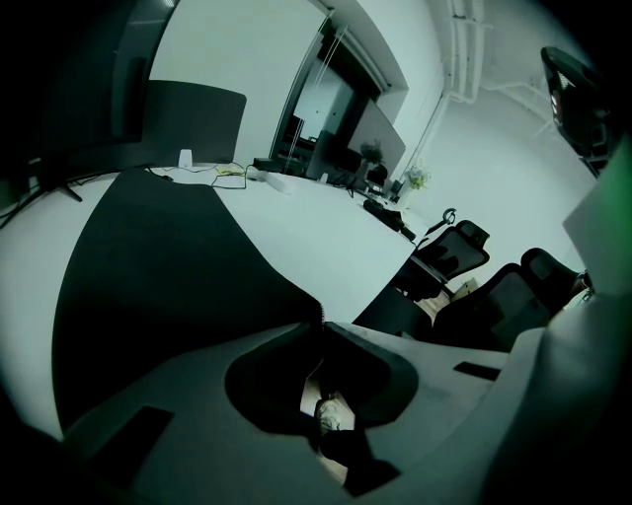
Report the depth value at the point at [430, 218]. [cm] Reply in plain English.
I'd estimate 199.7cm.

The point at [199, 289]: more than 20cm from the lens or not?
No

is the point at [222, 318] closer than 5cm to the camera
No

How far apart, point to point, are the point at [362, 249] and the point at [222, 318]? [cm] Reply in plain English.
Roughly 30.3cm in a straight line.

